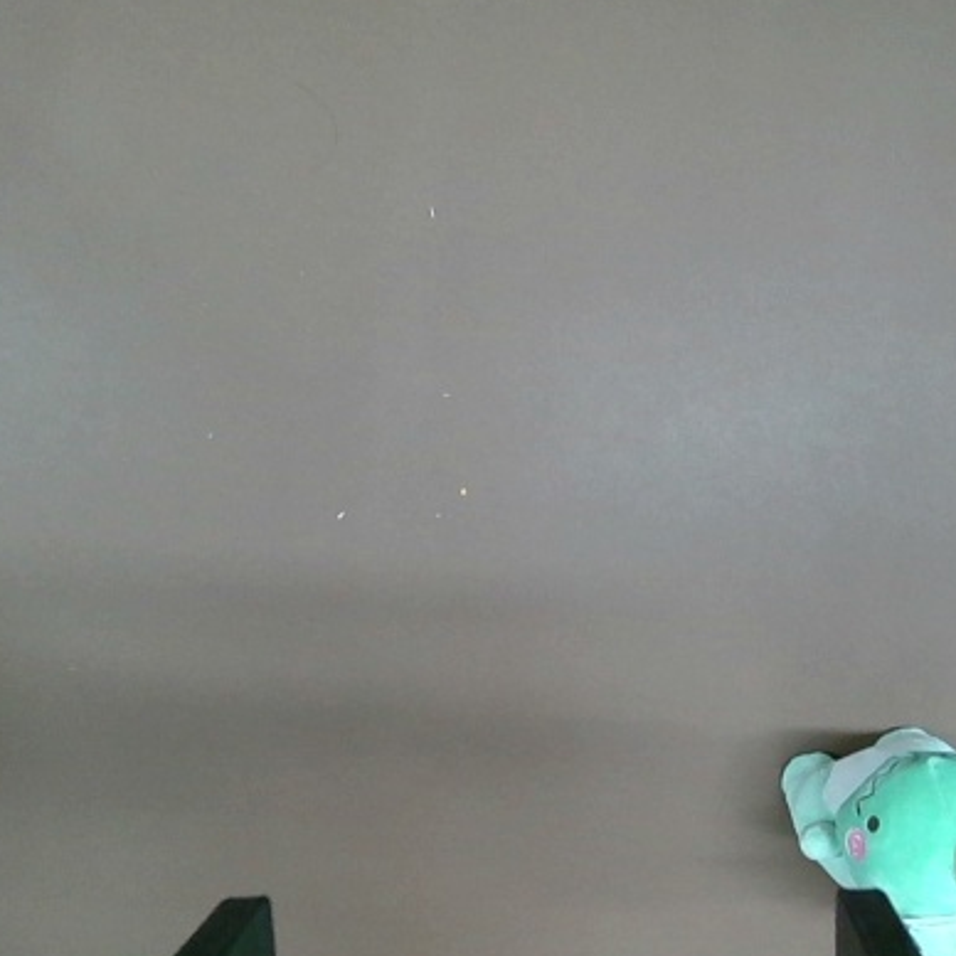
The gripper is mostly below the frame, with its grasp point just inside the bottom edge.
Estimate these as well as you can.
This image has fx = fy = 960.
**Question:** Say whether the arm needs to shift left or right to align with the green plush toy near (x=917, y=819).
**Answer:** Right.

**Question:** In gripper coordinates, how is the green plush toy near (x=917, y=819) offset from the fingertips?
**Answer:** Right by 6.4 in, down by 4.1 in and forward by 11.8 in.

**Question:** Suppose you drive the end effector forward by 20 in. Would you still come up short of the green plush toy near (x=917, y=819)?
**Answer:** Nope.

